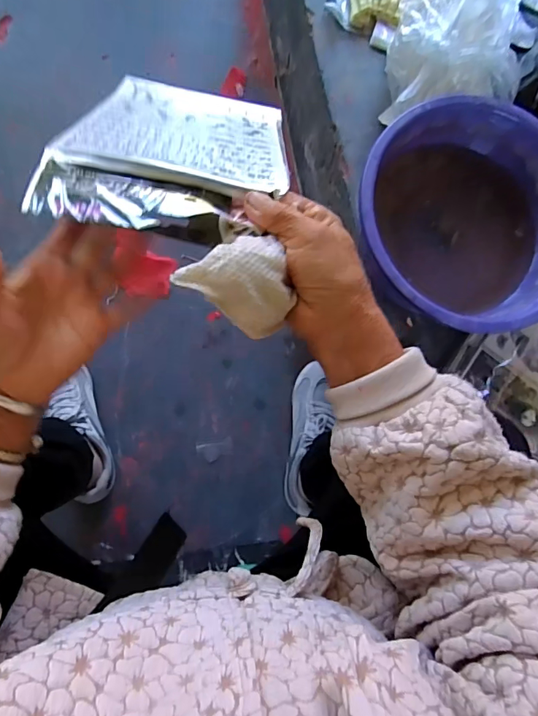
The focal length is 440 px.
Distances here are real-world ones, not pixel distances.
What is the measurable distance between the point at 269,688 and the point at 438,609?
0.128 meters

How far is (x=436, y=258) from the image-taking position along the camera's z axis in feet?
2.077

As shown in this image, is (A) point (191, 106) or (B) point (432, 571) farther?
(A) point (191, 106)

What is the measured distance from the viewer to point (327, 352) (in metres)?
0.305

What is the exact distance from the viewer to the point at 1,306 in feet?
0.813

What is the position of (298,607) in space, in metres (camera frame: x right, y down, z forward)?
(0.016, 0.150, 0.273)

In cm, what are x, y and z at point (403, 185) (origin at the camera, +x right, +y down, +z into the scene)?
(18.8, -24.5, 64.5)

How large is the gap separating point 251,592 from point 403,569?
0.099 metres

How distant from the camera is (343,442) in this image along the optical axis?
0.297 metres

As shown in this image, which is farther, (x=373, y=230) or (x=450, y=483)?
(x=373, y=230)

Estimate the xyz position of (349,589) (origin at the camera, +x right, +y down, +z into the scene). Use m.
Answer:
(0.060, 0.179, 0.354)

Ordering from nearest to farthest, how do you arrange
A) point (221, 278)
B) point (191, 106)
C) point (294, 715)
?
point (294, 715), point (221, 278), point (191, 106)

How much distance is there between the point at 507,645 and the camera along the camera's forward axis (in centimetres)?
23.5

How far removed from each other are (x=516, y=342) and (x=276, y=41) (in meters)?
0.660

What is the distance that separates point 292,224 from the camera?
11.16 inches

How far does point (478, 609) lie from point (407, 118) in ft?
1.725

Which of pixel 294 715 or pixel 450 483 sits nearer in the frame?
pixel 294 715

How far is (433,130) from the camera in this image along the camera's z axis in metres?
0.598

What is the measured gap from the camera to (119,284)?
0.980 feet

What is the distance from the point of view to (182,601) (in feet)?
0.877

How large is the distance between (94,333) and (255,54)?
77.6 cm

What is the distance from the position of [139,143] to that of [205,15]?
699mm

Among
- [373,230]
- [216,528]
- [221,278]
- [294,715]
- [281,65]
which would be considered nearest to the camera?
[294,715]
